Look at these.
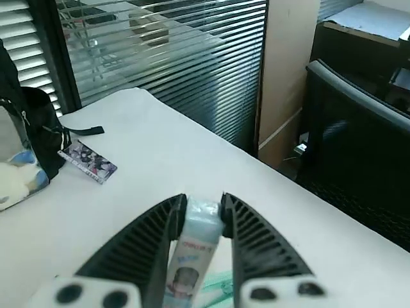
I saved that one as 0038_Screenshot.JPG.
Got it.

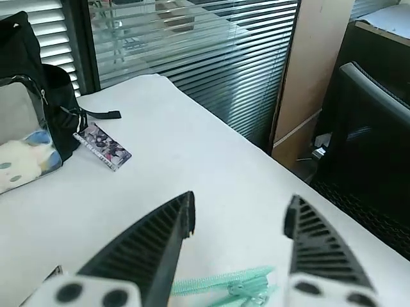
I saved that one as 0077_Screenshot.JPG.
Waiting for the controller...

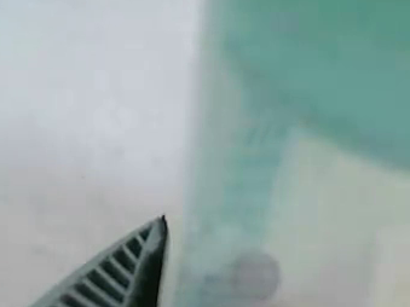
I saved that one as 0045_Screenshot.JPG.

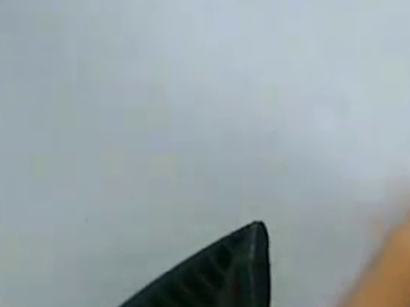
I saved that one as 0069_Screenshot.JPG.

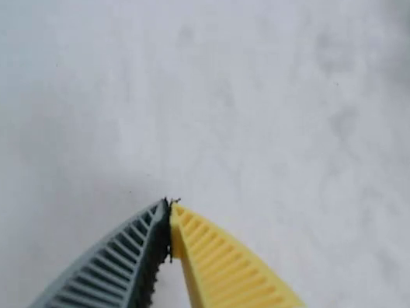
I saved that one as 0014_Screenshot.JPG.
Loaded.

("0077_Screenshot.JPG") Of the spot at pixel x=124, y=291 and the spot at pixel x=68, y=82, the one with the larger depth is the spot at pixel x=68, y=82.
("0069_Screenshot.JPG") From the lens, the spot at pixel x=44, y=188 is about 156 millimeters away.
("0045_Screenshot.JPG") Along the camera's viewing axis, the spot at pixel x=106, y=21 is 370 millimeters out.
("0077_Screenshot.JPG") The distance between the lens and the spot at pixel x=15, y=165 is 450 millimeters.
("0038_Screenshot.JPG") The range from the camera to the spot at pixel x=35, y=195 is 515 millimeters.
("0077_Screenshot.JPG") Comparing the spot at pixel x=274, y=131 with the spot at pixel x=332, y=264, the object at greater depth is the spot at pixel x=274, y=131.
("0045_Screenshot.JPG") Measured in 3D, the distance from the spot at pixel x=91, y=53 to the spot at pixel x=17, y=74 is 47 millimeters.
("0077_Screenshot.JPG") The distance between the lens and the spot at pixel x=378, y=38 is 1310 millimeters.
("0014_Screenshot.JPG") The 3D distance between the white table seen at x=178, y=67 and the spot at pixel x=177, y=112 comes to 25 millimeters.
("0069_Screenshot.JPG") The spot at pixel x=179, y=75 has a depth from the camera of 141 millimeters.
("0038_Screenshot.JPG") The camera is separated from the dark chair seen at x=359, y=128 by 541 millimeters.
